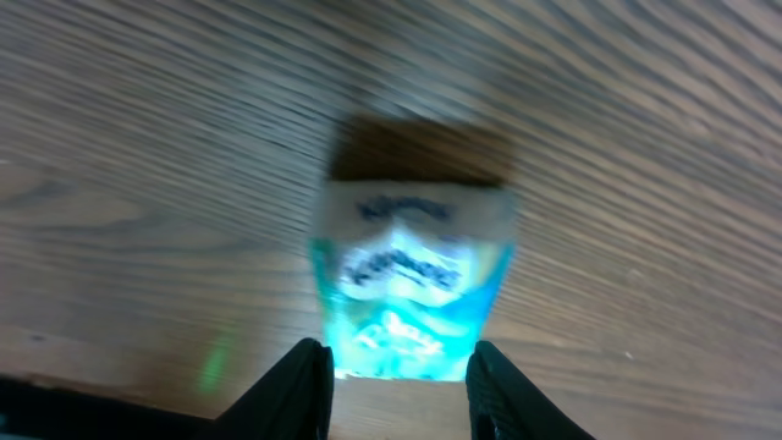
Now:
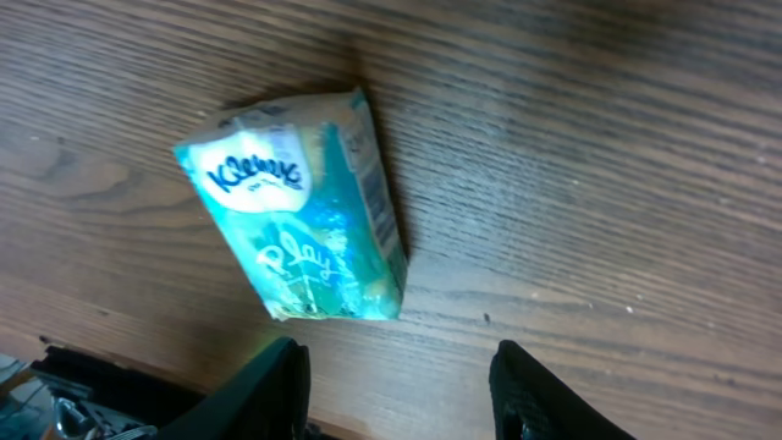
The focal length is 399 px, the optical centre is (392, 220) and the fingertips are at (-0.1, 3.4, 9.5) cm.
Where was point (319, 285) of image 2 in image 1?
[406, 356]
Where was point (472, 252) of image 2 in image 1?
[518, 311]
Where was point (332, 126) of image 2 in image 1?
[508, 244]
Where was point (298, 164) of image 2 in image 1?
[462, 273]
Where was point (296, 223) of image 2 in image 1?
[413, 311]
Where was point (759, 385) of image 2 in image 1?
[692, 402]
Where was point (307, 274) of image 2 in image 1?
[397, 346]
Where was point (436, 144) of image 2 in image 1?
[529, 232]
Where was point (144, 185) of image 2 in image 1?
[163, 226]
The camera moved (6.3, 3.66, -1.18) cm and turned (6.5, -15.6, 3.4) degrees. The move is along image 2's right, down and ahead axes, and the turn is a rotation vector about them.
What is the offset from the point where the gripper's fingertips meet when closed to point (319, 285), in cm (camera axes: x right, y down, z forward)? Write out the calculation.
Same point in image 1: (406, 356)
Lens distortion: small
With the camera's turn undone = (406, 356) rotated by (-6.5, 15.6, -3.4) degrees = (533, 413)
Disparity in x = 533 − 319 = 214 px
Pixels from centre = 533 − 392 = 141 px
Depth = (focal length × move right − pixels from centre × move ahead) ÷ disparity = (399 × 6.3 − 141 × (-1.18)) ÷ 214 = (2513.7 − (-166.38)) ÷ 214 = 2680.08 ÷ 214 = 12.5 cm
Right of the camera = (x − centre x) × depth ÷ focal length = (319 − 392) × 12.5 ÷ 399 = -2.3 cm
Down from the camera = (y − centre y) × depth ÷ focal length = (285 − 220) × 12.5 ÷ 399 = 2.0 cm
Offset = (right, down, depth) − fingertips = (-2.3, 2.0, 12.5) − (-0.1, 3.4, 9.5) = (-2.2, -1.4, 3.0) cm
Would closing now pinch that exact spot? no
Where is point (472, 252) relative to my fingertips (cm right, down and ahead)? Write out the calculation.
Same point in image 1: (518, 311)
Lens distortion: small
With the camera's turn undone = (518, 311) rotated by (-6.5, 15.6, -3.4) degrees = (668, 365)
Disparity in x = 668 − 472 = 196 px
Pixels from centre = 668 − 392 = 276 px
Depth = (focal length × move right − pixels from centre × move ahead) ÷ disparity = (399 × 6.3 − 276 × (-1.18)) ÷ 196 = (2513.7 − (-325.68)) ÷ 196 = 2839.38 ÷ 196 = 14.5 cm
Right of the camera = (x − centre x) × depth ÷ focal length = (472 − 392) × 14.5 ÷ 399 = 2.9 cm
Down from the camera = (y − centre y) × depth ÷ focal length = (252 − 220) × 14.5 ÷ 399 = 1.2 cm
Offset = (right, down, depth) − fingertips = (2.9, 1.2, 14.5) − (-0.1, 3.4, 9.5) = (3.0, -2.2, 5.0) cm
Would closing now pinch that exact spot? no
